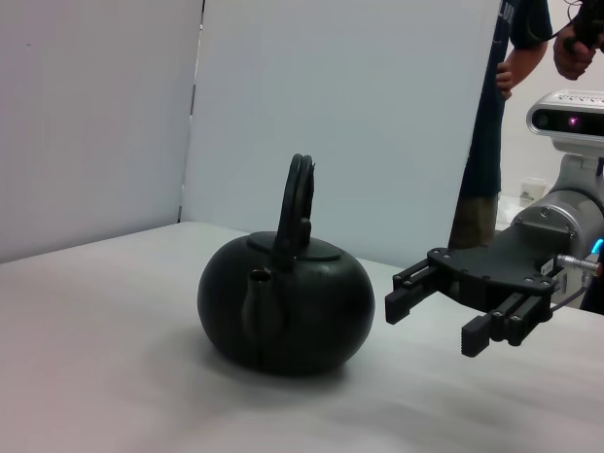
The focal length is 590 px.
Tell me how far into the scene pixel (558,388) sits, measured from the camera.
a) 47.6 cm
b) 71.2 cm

a

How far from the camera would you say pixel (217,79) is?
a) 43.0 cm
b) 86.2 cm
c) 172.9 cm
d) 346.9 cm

b

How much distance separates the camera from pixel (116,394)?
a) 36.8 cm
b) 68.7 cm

a

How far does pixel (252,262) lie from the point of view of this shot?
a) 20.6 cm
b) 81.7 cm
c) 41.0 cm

c

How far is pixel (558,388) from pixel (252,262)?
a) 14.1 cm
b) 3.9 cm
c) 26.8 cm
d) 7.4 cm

c

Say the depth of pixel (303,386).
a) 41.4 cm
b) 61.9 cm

a

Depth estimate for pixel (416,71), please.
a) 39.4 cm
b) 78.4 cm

b

